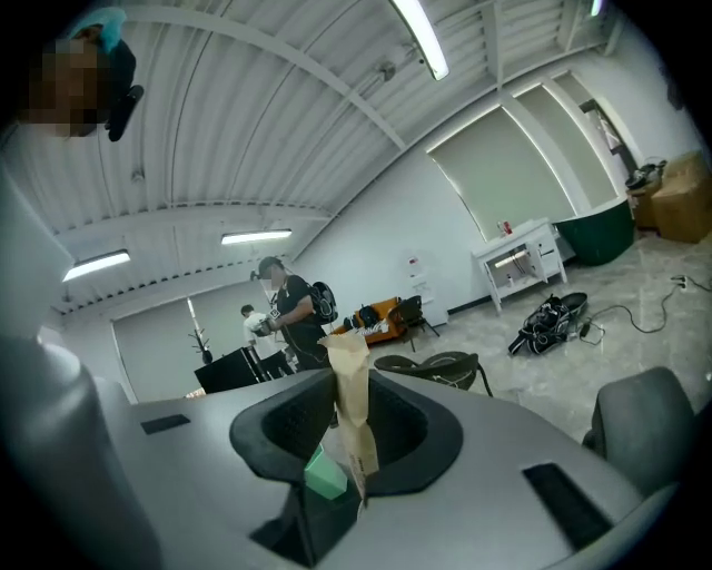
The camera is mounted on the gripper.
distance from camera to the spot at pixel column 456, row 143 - 1.94 m
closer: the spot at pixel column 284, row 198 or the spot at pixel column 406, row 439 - the spot at pixel column 406, row 439
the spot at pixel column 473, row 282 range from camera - 2.30 m
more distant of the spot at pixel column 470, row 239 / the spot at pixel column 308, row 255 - the spot at pixel column 308, row 255
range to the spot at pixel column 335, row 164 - 2.24 m
